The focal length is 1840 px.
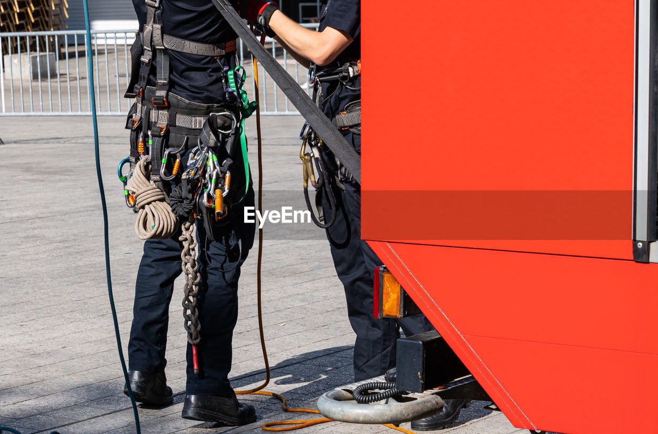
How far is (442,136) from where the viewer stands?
5000 millimetres

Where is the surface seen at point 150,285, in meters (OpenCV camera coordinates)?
(-0.78, 0.30, 8.04)

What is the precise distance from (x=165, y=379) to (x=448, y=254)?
338 cm

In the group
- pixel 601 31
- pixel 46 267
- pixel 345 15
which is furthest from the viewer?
pixel 46 267

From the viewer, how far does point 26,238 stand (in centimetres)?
1507

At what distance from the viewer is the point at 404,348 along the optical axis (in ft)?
17.9

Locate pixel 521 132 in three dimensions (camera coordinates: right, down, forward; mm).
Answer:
(497, -218, 4773)

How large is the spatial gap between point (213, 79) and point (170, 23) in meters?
0.32

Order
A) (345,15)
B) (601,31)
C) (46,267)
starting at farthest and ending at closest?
(46,267)
(345,15)
(601,31)

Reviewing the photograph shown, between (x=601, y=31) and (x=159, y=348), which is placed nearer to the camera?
(x=601, y=31)

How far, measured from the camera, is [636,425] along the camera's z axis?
4770 mm

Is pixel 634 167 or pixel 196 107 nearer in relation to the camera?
pixel 634 167

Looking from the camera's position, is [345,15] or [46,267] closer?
[345,15]

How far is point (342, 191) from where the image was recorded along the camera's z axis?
312 inches

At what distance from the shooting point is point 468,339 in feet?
16.8

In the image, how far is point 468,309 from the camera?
5094 mm

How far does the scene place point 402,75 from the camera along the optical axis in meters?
5.09

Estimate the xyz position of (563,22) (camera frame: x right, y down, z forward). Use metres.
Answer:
(0.58, -0.48, 4.59)

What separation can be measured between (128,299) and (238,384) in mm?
2878

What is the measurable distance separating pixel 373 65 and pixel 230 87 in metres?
2.59

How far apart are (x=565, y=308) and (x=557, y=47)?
0.69 metres

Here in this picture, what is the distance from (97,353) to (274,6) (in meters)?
3.08

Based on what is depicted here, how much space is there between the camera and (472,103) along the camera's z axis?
4886 millimetres
